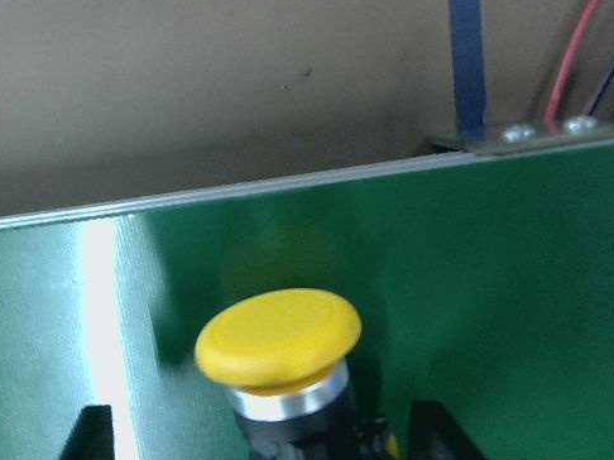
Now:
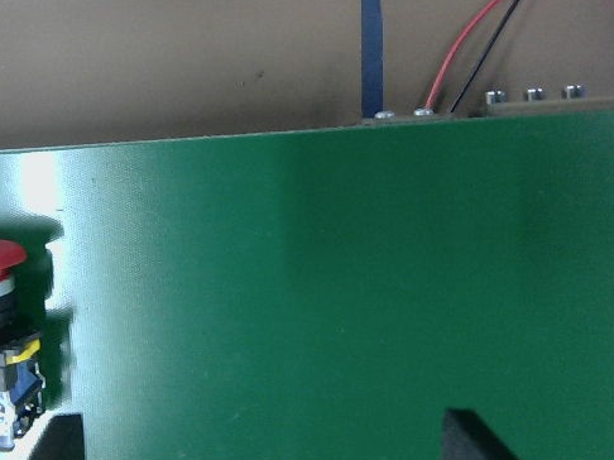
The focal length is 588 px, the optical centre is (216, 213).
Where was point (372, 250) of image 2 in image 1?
[516, 344]
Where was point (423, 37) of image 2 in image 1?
out of view
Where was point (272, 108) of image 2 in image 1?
[328, 117]
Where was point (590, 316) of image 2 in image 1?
out of view
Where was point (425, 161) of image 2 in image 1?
[597, 202]
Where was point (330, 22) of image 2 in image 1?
out of view
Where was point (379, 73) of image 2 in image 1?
[478, 56]
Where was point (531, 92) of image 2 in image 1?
out of view
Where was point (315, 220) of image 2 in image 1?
[422, 303]
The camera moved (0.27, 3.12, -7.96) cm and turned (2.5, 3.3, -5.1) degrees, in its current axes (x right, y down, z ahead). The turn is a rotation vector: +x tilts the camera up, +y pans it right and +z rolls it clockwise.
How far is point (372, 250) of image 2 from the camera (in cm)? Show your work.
Match in image 1: (516, 344)
Lens distortion: small
With the camera's turn undone = (516, 344) rotated by (-2.5, -3.3, 5.1) degrees = (464, 392)
Shift in y = 392 − 250 = 142 px
Pixels from centre = 392 − 213 = 179 px
Depth = (focal length × move down − pixels from centre × move ahead) / shift = (588 × 3.12 − 179 × (-7.96)) / 142 = (1834.56 − (-1424.84)) / 142 = 3259.4 / 142 = 23.0 cm
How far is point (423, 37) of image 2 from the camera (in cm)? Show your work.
Match in image 1: out of view, so can't triangulate
Depth ≈ 28.6 cm
